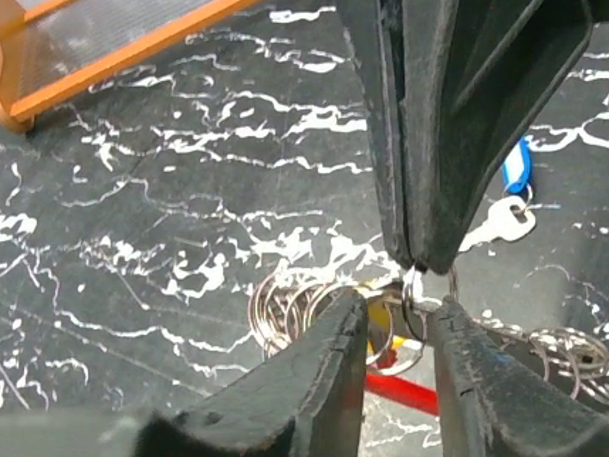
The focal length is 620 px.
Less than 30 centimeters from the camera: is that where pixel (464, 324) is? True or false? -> true
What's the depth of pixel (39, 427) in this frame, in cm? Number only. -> 3.6
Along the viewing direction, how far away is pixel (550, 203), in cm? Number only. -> 31.2
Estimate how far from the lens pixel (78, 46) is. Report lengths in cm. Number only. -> 62.4
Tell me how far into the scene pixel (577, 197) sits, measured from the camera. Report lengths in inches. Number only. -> 12.1
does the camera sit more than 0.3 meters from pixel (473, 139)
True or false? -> false
